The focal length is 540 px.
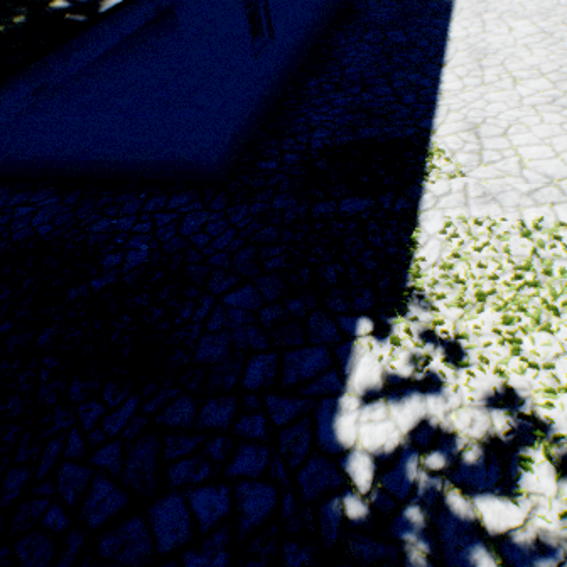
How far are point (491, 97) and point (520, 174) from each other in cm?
227

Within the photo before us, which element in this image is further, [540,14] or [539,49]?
[540,14]

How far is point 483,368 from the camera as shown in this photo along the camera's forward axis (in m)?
4.77

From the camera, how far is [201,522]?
4.32m

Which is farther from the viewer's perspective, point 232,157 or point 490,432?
point 232,157

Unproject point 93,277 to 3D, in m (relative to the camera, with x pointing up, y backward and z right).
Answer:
(0.11, -6.66, -2.33)

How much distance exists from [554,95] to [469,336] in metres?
5.05

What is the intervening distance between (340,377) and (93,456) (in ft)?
7.29

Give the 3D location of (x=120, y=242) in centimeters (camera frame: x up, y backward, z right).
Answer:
(58, -705, -214)

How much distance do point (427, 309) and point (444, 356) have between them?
24.8 inches

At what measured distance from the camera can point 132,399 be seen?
5.23m

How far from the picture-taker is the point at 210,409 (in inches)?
197

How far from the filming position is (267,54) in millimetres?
8893

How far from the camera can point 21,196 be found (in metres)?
8.51

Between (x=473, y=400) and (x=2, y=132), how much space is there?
7.93 meters

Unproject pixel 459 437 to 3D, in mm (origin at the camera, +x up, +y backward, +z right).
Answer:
(-1150, -4426, 1356)

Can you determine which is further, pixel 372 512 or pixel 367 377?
pixel 367 377

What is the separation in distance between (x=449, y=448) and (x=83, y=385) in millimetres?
3400

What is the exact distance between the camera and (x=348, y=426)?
4662 millimetres

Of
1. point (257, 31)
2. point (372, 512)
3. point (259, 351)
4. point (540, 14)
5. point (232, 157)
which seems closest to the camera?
point (372, 512)

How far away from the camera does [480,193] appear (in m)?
6.56

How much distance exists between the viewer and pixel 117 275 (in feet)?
21.7

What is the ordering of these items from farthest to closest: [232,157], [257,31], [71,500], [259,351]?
[257,31], [232,157], [259,351], [71,500]
